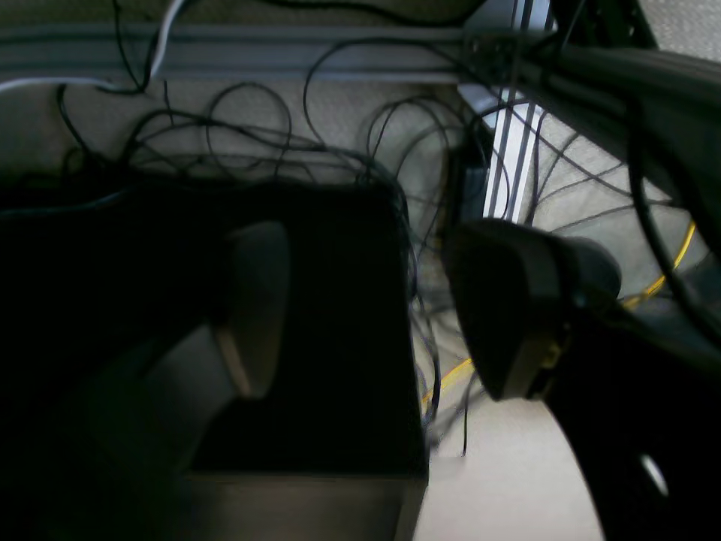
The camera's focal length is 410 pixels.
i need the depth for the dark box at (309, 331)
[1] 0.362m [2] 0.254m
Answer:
1
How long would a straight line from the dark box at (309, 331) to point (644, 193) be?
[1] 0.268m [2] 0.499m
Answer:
1
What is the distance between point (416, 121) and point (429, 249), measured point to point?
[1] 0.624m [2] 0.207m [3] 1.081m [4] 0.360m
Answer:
2
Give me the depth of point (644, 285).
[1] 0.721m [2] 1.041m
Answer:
1
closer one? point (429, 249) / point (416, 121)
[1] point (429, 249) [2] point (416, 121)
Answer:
2
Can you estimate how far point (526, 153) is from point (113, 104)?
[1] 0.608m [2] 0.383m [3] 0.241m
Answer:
1
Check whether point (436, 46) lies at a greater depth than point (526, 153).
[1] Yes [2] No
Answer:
2
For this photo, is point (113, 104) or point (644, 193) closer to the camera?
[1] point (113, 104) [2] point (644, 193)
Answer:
2
